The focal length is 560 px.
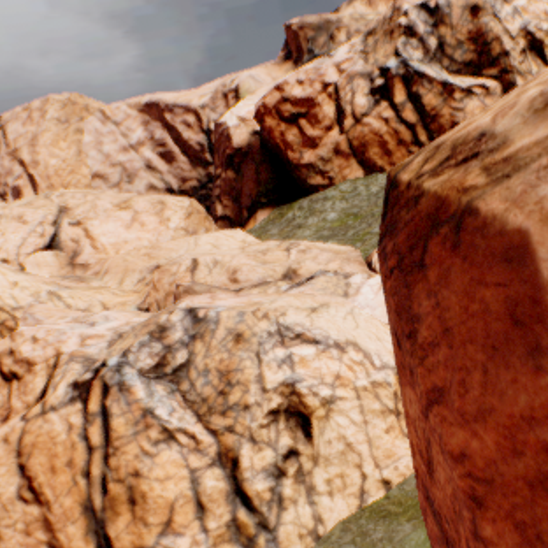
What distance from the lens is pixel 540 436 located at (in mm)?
1870

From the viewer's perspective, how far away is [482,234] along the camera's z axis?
2.27 m

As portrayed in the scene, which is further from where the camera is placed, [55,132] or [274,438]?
[55,132]

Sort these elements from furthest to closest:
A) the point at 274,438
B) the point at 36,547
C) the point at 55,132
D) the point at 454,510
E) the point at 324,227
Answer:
the point at 55,132, the point at 324,227, the point at 36,547, the point at 274,438, the point at 454,510

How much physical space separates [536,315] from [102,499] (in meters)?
17.2

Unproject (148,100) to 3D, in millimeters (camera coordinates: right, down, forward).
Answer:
(-16463, -23652, 87504)

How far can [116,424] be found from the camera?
1711cm

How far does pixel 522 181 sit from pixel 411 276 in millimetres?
860

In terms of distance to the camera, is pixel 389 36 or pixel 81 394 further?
pixel 389 36

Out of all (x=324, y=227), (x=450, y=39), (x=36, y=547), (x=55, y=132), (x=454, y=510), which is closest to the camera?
(x=454, y=510)

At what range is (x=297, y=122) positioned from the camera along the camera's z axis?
195 ft

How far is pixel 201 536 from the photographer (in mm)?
15259

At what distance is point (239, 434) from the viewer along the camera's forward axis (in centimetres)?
1599

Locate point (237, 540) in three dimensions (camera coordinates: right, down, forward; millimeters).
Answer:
(-950, 7428, 15315)

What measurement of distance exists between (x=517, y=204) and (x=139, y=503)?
1619 centimetres

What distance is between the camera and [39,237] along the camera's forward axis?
52.0 metres

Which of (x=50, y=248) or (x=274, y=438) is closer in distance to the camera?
(x=274, y=438)

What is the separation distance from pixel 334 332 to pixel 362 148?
132 ft

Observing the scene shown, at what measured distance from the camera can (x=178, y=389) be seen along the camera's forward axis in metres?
18.1

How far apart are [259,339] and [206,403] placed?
8.08 ft

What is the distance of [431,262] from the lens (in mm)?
2686

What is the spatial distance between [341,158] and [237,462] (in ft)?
145

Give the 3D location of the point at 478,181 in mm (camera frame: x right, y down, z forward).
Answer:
(923, -410, 2454)
